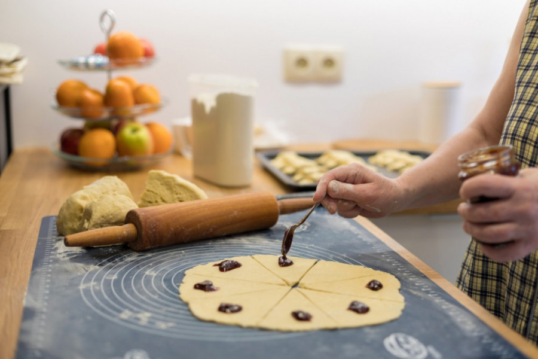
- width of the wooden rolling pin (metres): 0.06
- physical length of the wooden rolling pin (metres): 0.40
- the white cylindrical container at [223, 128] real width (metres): 0.12
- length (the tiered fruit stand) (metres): 0.33
